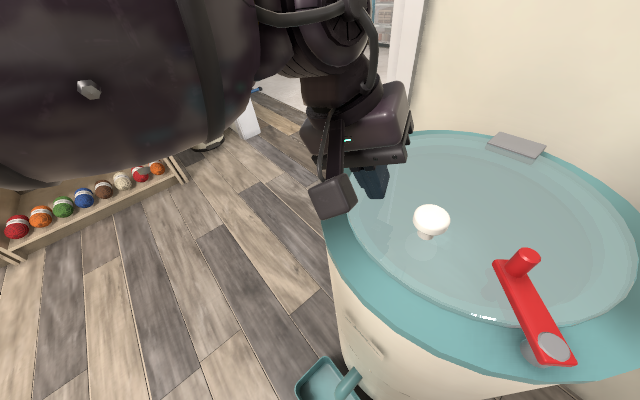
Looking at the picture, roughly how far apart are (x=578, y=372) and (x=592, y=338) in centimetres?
3.2

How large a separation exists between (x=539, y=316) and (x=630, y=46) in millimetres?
353

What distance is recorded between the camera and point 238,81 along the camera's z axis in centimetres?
10.9

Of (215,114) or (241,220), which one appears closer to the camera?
(215,114)

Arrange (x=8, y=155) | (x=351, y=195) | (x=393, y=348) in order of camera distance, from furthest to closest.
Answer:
(x=393, y=348)
(x=351, y=195)
(x=8, y=155)

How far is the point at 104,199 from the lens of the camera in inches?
47.42

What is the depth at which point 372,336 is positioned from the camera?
0.870 feet

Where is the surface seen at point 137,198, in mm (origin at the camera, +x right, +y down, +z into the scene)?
(-1026, -8, 1288)

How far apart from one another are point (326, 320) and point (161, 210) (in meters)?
1.050

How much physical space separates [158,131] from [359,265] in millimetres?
198

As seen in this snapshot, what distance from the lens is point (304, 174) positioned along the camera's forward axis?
1328 millimetres

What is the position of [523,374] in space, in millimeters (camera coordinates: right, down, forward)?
(144, 123, 162)

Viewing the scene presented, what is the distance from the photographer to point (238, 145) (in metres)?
1.634

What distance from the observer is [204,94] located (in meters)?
0.097

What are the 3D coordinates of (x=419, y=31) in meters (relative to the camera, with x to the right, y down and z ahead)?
(0.183, -0.309, 0.421)

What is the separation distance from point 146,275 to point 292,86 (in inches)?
81.64

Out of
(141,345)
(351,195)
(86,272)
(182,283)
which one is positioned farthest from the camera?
(86,272)

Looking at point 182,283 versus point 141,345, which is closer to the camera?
point 141,345

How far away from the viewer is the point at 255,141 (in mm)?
1649

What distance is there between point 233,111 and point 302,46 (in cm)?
6.0

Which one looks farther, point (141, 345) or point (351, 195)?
point (141, 345)

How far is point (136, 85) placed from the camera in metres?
0.079

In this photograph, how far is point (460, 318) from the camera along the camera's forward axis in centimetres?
19.0
